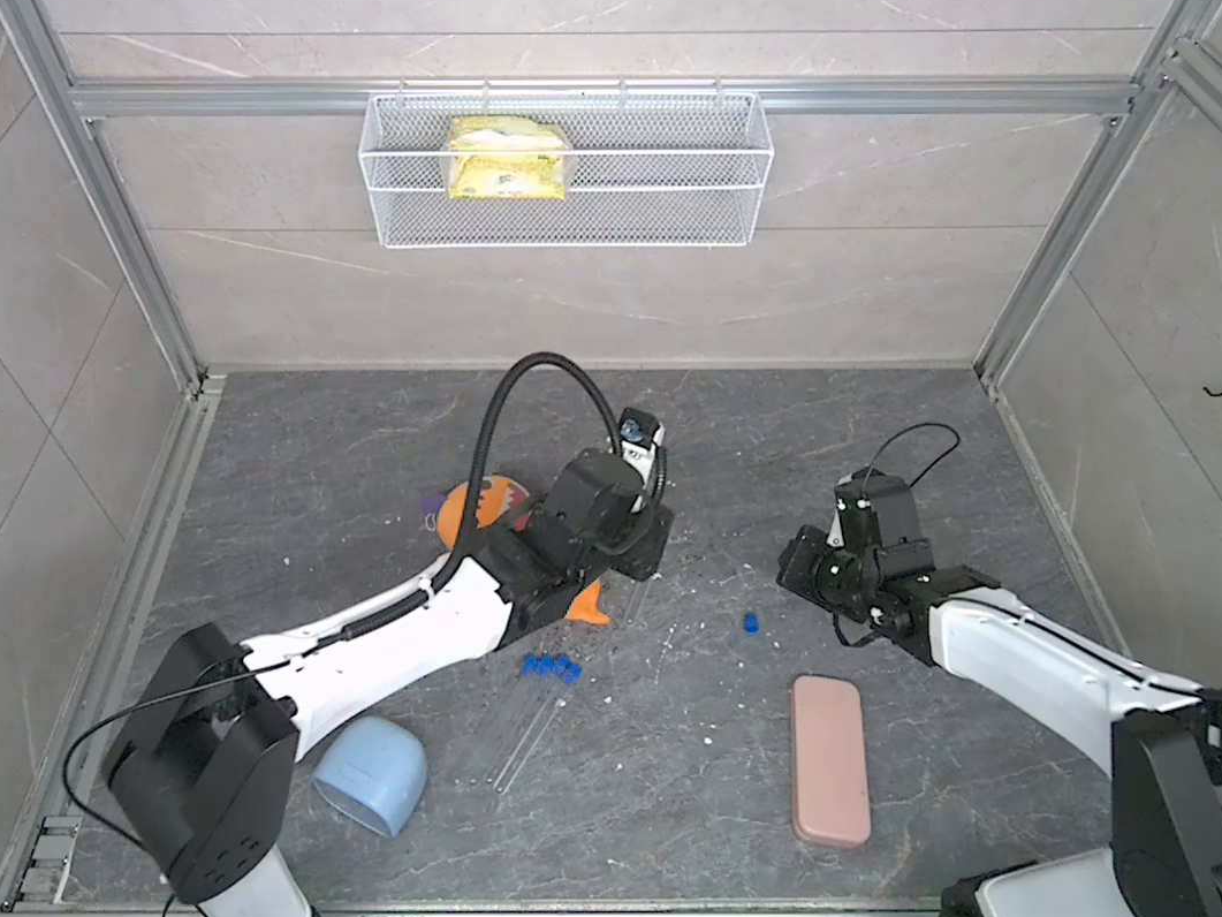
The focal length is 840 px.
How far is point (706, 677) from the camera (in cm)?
93.5
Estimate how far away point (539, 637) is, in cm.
96.7
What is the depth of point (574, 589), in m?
0.630
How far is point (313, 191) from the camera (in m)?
1.043
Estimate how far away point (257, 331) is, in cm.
122.2
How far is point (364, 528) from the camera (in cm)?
106.4
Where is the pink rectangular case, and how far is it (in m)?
(827, 726), 0.871 m
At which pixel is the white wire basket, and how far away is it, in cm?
(704, 179), 90.3 cm
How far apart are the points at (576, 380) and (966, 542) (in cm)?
63.9
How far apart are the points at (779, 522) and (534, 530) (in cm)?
51.6
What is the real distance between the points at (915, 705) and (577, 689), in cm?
36.7
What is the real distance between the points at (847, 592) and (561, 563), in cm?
29.5
